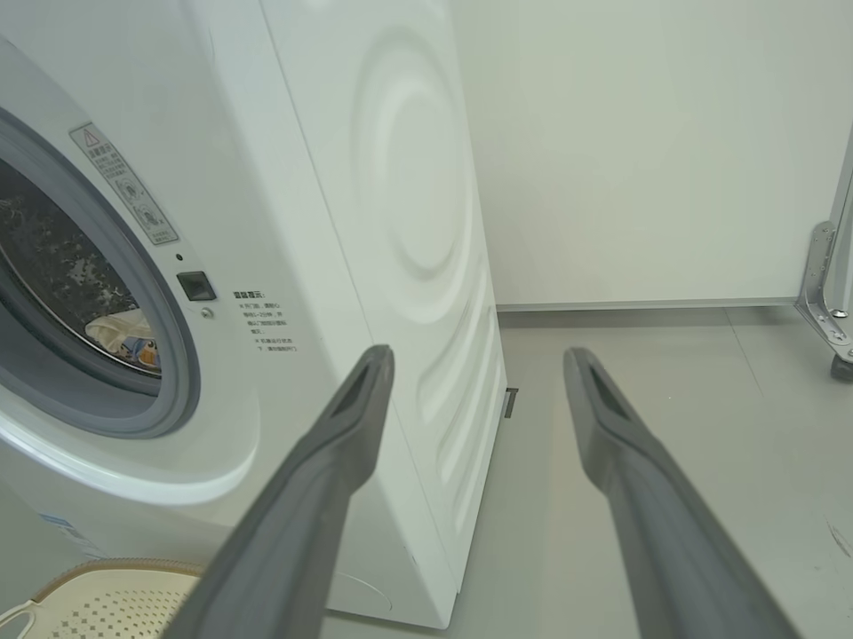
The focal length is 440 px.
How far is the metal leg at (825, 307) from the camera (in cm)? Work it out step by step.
Real size ≈ 23.2 cm
Endpoints: (810, 244), (843, 378)
Size in the image = √((843 - 810)² + (378 - 244)²) = 138 px
Depth = focal length · real size / size in the image = 440 · 23.2 / 138 = 74.0 cm
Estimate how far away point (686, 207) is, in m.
0.747
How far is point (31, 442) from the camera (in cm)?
45.0
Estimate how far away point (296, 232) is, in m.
0.244
